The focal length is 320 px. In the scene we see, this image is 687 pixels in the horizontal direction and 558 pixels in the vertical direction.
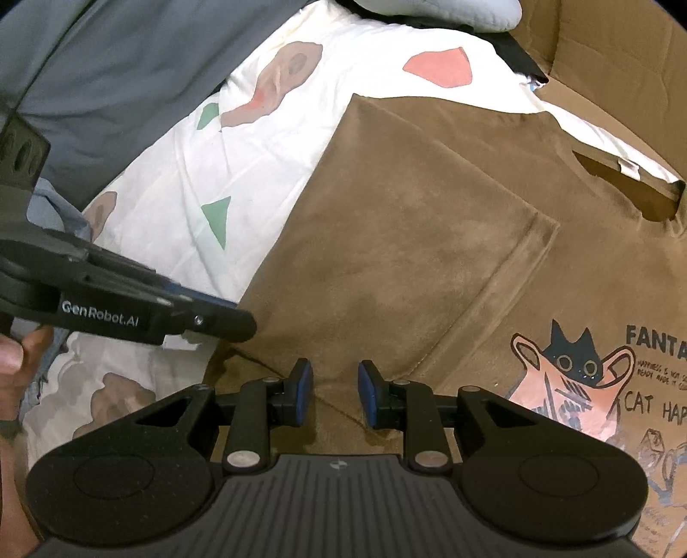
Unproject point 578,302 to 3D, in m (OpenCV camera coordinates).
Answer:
(0.149, 0.004, 0.162)

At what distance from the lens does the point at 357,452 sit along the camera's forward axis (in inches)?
5.91

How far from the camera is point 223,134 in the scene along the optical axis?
292 millimetres

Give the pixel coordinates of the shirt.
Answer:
(421,240)

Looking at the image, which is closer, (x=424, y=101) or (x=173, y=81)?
(x=424, y=101)

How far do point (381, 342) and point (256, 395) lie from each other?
9.7 cm

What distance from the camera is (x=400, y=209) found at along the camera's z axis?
20.4 cm

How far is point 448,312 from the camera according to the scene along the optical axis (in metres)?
0.174

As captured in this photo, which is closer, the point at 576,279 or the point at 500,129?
the point at 576,279

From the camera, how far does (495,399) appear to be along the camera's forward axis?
0.082 m

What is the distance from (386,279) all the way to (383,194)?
63 mm

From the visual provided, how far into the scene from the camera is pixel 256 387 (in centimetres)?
9.3

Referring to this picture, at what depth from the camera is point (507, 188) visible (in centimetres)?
20.3

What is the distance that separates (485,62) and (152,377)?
420 millimetres

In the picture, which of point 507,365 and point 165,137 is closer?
point 507,365

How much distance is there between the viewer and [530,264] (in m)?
0.178

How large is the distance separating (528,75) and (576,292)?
0.334 m

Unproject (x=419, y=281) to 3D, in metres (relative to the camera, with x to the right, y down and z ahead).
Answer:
(0.045, -0.009, 0.184)
